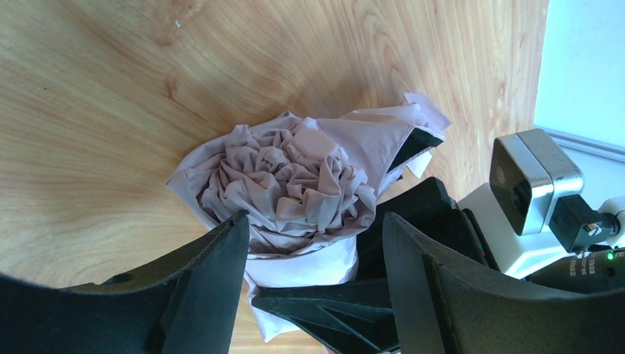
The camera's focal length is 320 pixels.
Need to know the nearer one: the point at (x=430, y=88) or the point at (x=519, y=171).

point at (x=519, y=171)

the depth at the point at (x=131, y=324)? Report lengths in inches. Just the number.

2.1

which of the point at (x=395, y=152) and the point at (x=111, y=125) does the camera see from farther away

point at (x=395, y=152)

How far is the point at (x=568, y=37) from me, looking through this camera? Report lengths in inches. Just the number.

21.3

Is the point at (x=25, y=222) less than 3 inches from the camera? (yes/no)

no

